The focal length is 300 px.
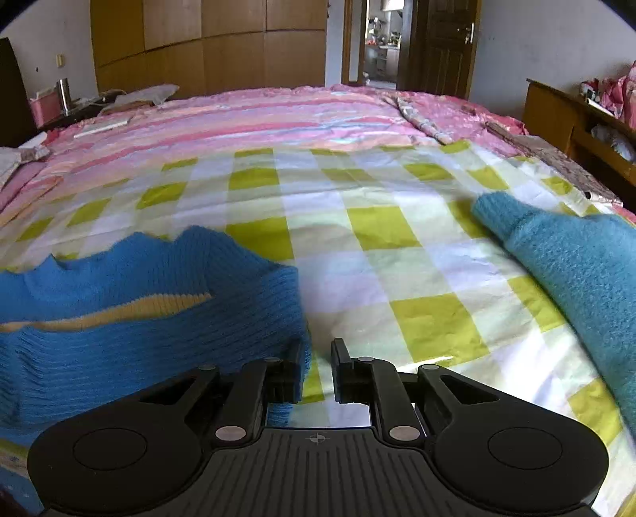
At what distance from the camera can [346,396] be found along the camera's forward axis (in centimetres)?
9.5

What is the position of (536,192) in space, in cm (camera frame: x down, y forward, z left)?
(-12.2, 34.3, -32.5)

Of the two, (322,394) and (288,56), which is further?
(288,56)

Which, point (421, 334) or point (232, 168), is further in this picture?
point (232, 168)

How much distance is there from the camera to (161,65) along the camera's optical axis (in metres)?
1.46

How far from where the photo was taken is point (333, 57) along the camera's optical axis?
184.5 cm

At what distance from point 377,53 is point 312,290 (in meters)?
5.25

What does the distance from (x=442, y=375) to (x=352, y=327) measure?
10.5 cm

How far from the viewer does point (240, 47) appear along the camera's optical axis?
1.52 meters

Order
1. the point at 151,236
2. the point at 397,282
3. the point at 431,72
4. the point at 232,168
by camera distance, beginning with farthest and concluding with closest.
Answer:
the point at 431,72, the point at 232,168, the point at 151,236, the point at 397,282

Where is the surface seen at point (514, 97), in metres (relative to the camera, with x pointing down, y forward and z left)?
(-1.237, 1.464, -1.367)

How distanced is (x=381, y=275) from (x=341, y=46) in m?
2.53

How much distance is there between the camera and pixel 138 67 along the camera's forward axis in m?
1.41

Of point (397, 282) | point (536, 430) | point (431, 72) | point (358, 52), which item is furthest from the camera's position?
point (358, 52)

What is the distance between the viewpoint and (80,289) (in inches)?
7.29

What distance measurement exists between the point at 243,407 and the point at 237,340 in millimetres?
96

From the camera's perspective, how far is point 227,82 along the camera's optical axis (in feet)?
5.52

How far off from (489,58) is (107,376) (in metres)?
2.60

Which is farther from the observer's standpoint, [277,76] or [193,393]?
[277,76]

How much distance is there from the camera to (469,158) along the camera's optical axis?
413 millimetres

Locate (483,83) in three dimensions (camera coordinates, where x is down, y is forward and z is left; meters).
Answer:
(-1.465, 1.671, -1.266)

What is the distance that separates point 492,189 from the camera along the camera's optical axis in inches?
13.80

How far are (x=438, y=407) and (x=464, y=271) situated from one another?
7.20 inches
